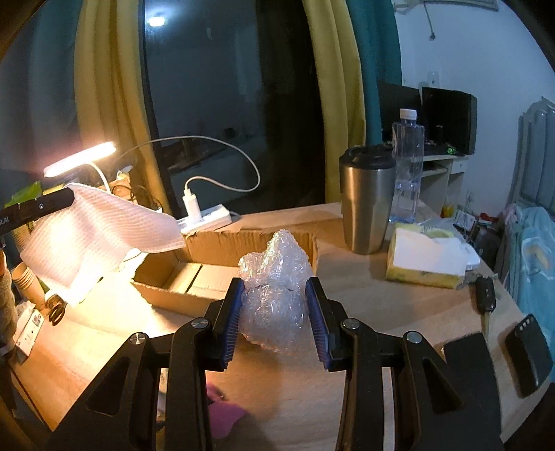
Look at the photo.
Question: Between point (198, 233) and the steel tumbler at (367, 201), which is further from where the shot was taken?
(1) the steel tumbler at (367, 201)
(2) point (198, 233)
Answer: (2) point (198, 233)

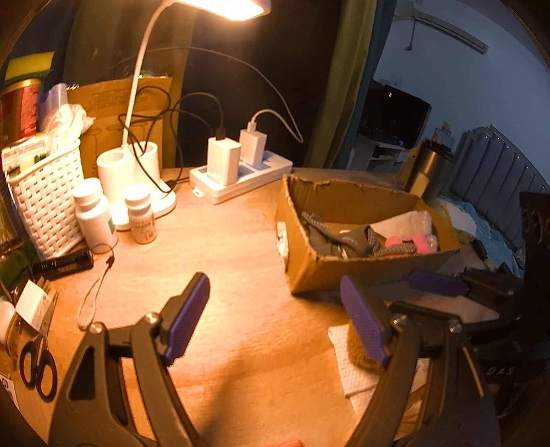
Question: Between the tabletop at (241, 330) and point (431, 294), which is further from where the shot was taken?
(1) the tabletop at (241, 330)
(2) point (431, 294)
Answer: (2) point (431, 294)

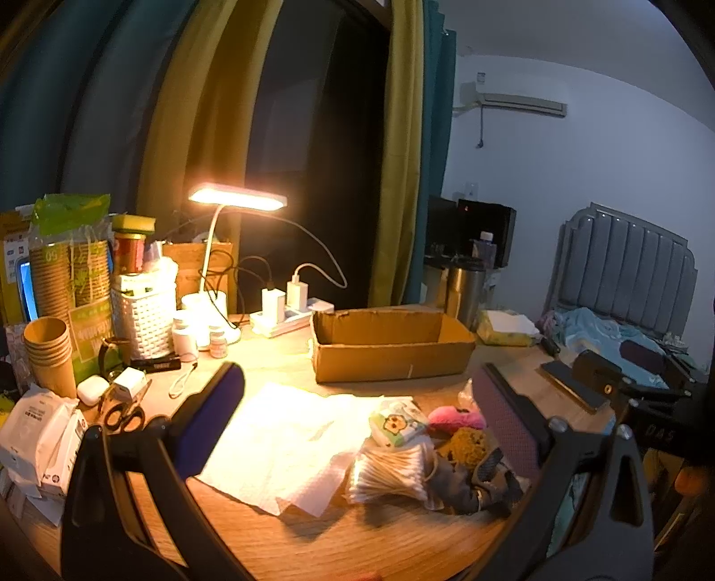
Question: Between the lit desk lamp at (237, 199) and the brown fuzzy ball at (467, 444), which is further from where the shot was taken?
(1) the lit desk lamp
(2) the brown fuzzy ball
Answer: (1) the lit desk lamp

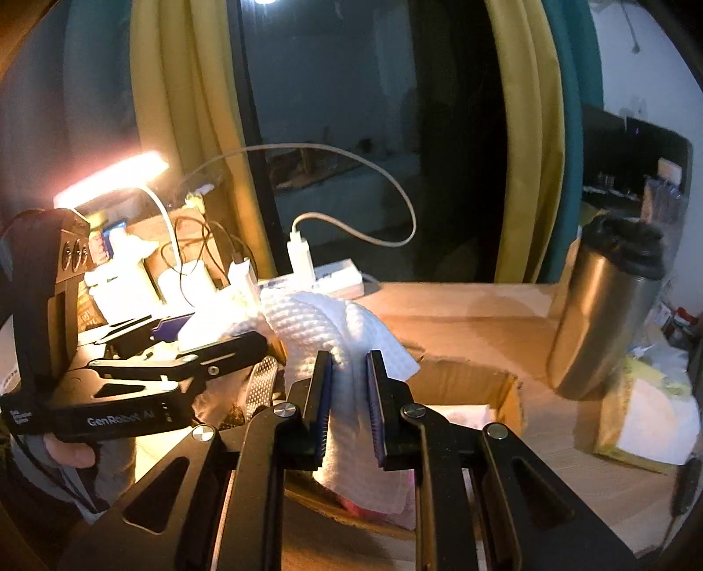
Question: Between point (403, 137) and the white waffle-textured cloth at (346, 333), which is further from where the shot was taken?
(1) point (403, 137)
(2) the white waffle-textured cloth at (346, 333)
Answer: (1) point (403, 137)

